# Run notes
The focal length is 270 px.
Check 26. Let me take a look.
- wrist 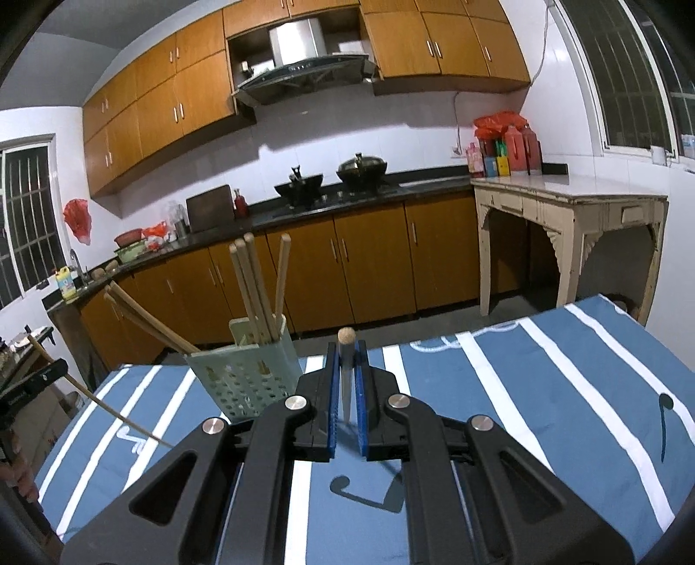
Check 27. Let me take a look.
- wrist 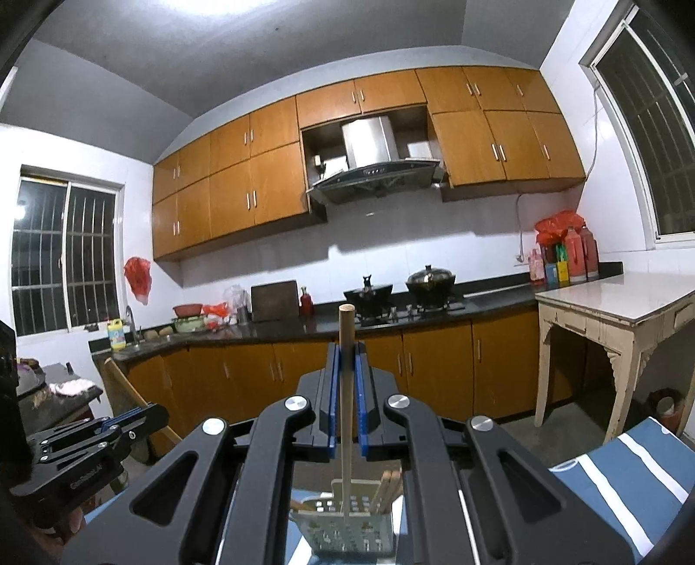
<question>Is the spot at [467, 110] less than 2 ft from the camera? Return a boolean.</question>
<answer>false</answer>
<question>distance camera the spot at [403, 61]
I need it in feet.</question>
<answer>4.9 ft</answer>
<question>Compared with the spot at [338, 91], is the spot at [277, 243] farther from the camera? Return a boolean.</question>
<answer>true</answer>
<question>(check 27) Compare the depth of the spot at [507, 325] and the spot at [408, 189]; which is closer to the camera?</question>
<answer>the spot at [507, 325]</answer>
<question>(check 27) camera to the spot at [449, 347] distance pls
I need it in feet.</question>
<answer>4.4 ft</answer>
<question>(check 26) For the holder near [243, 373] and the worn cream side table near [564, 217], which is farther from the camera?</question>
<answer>the worn cream side table</answer>
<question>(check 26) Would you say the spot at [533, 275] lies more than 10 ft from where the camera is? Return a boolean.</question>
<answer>false</answer>
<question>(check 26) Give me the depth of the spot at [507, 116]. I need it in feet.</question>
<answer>4.7 ft</answer>
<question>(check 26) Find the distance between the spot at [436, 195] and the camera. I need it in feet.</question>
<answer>4.3 ft</answer>
